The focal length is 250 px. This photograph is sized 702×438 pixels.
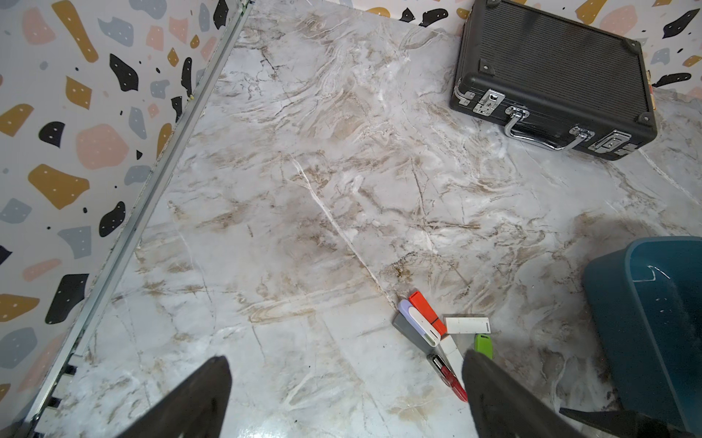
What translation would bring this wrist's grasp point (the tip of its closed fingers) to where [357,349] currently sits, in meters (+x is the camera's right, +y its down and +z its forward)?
(0.011, 0.085, 0.192)

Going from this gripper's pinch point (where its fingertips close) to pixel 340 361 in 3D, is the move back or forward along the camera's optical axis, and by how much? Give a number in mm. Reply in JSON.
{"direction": "forward", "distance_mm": 187}

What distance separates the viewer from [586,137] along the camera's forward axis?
376 mm

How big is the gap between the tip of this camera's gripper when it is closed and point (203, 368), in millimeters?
51

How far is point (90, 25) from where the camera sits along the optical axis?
0.859 feet

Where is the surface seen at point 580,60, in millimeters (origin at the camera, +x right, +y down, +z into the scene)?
(368, -245, 388)

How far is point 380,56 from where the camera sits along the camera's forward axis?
0.438m

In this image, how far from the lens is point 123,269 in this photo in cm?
28.9

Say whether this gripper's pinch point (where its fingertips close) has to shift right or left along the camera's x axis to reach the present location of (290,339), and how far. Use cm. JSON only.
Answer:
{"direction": "left", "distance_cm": 6.6}

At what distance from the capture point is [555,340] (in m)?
0.313

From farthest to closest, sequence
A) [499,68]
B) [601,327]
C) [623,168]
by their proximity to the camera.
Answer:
[623,168], [499,68], [601,327]

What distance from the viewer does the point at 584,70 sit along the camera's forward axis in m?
0.382

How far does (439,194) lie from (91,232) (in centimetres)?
46.1

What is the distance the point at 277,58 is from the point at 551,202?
1.602ft

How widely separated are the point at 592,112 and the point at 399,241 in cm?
33.5

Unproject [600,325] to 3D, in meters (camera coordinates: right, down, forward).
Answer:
(0.322, 0.119, 0.313)

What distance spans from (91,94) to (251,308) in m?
0.291

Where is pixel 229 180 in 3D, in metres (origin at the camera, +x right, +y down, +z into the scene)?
(-0.161, -0.058, 0.337)

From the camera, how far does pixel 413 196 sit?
0.357m

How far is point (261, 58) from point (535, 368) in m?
0.575

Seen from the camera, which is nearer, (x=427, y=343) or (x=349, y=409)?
(x=349, y=409)

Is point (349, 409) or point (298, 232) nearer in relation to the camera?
point (349, 409)

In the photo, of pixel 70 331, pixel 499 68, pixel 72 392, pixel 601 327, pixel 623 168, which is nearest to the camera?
pixel 72 392

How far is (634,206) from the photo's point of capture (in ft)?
1.281

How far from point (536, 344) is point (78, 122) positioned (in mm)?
590

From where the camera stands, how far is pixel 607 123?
35.8cm

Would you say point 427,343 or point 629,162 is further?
point 629,162
